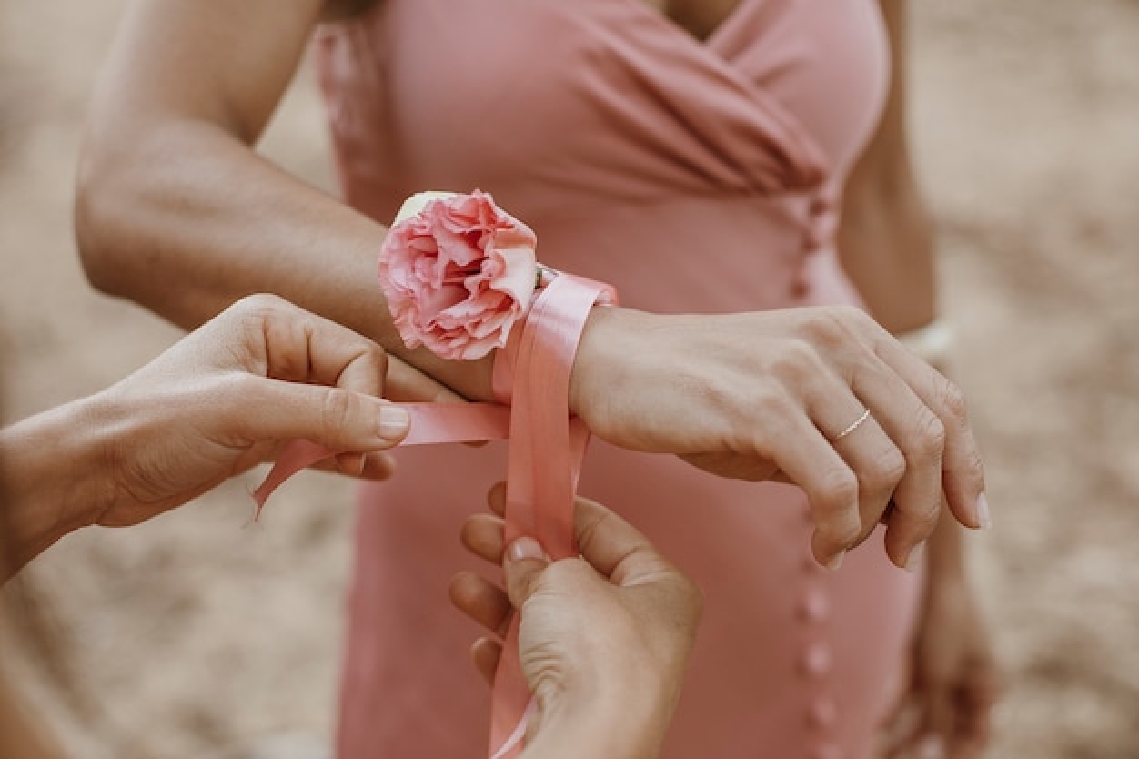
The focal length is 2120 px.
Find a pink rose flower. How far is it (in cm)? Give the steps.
Location: (457, 273)
Opposite edges: (450, 193), (464, 359)
Apparent size = √((464 - 450)² + (359 - 193)²) = 167 px
Physical size ≈ 6.2 cm
Depth = focal length · physical size / apparent size = 2120 · 6.2 / 167 = 78.7 cm
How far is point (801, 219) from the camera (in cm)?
103.0
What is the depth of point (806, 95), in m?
1.01
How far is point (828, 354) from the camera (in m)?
0.80
